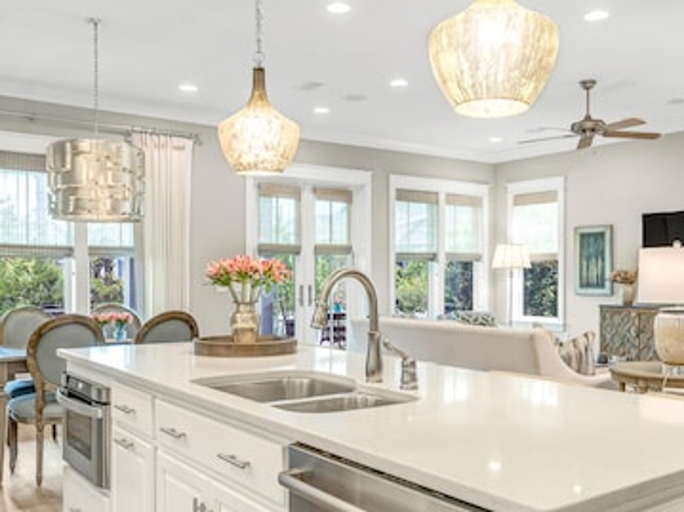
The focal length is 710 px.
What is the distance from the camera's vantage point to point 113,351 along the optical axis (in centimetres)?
319

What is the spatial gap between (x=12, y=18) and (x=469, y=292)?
6516 millimetres

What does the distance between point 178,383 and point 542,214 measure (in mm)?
7609

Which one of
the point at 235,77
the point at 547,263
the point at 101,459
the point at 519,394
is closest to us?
the point at 519,394

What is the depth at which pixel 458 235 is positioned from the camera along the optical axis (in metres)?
9.32

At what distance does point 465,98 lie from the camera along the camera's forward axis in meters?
2.09

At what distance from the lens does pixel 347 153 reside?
828 cm

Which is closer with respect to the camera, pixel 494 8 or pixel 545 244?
pixel 494 8

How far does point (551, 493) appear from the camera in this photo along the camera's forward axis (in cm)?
106

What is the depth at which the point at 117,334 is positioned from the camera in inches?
190

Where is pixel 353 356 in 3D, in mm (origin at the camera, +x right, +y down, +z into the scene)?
(47, 413, 2862)

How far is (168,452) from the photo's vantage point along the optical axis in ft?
7.09

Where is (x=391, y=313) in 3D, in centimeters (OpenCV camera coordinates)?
(61, 70, 859)

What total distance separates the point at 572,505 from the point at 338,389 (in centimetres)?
132

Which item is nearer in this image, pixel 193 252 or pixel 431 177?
pixel 193 252

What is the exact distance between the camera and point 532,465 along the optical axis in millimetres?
1226

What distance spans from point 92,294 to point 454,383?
16.6 feet

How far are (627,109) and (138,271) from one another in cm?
506

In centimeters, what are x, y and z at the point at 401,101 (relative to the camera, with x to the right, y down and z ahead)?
(57, -147, 686)

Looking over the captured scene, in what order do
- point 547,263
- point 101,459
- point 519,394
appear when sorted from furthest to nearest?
point 547,263
point 101,459
point 519,394

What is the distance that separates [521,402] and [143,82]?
16.9 ft

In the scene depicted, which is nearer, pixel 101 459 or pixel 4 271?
pixel 101 459

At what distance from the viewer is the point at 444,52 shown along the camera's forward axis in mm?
2088
